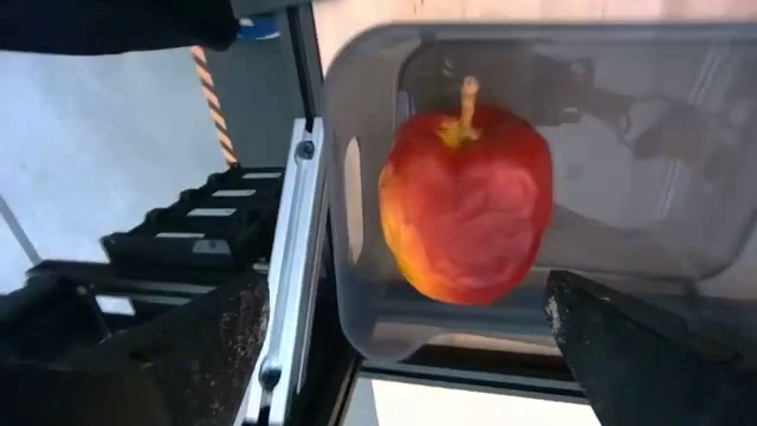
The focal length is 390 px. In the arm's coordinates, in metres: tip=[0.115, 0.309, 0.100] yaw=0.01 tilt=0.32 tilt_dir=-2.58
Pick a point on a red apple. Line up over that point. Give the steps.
Red apple: pixel (467, 205)
Spot straight below the gripper: (430, 218)
Gap right in the picture ≈ 0.012 m
Gap up in the picture ≈ 0.007 m
Picture right, in the arm's axes = (cos(yaw), sin(yaw)) = (cos(0.01), sin(0.01)) = (1.000, 0.010)
Picture up, in the arm's axes = (-sin(yaw), cos(yaw)) = (-0.010, 1.000)
Move = gap right × picture right + gap up × picture up = 0.012 × (1.000, 0.010) + 0.007 × (-0.010, 1.000) = (0.012, 0.007) m
New position = tip + move = (0.115, 0.309) + (0.012, 0.007) = (0.127, 0.316) m
Length of the move = √(0.012² + 0.007²) = 0.014 m
Lined up before the move (within 0.02 m)? 0.014 < 0.02, so yes
